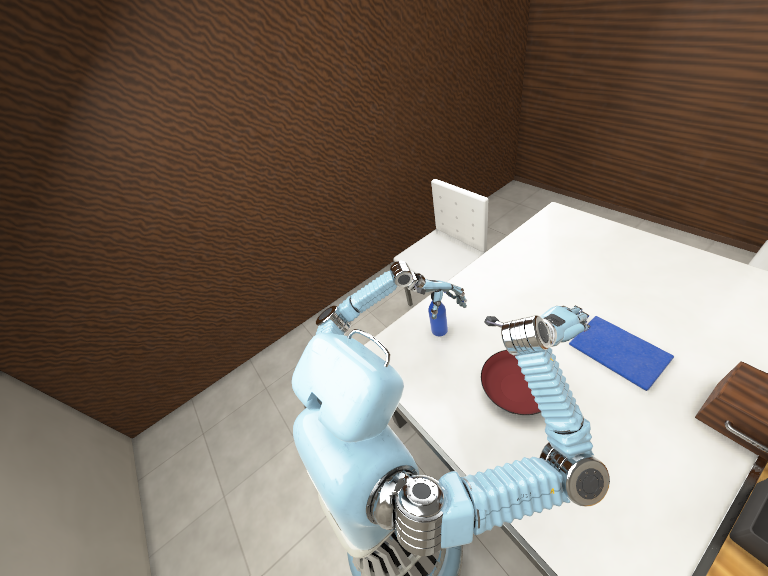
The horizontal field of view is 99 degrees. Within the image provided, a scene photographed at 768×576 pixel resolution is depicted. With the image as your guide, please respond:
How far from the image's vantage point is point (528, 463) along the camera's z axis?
25.36 inches

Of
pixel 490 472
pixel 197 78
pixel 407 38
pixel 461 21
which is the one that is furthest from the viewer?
pixel 461 21

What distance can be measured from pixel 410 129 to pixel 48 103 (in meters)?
1.866

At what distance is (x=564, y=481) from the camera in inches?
23.90

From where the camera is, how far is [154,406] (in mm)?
2133

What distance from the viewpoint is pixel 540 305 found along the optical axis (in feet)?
4.440

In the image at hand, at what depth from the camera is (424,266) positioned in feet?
6.722

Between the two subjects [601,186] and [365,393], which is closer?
[365,393]

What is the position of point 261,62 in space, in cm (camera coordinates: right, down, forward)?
(-59.8, -110.0, 160.3)

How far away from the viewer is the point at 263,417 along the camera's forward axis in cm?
207.5

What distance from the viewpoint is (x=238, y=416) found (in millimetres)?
2115

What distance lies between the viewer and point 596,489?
60.7 centimetres

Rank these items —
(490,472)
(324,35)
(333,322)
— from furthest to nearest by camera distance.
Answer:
(324,35) → (333,322) → (490,472)

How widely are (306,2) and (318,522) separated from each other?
100.13 inches

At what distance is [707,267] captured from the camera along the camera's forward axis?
4.339ft

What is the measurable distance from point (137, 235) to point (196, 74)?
2.659 feet

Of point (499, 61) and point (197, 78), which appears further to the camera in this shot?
point (499, 61)

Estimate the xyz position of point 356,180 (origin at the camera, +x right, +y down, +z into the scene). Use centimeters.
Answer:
(-18.9, -73.8, 225.4)

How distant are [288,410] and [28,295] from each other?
137.9 centimetres

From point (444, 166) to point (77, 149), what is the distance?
226.4 cm

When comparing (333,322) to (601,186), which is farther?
(601,186)

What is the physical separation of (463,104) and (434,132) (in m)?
0.331

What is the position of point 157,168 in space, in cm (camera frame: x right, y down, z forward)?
(-107.0, -56.4, 155.1)
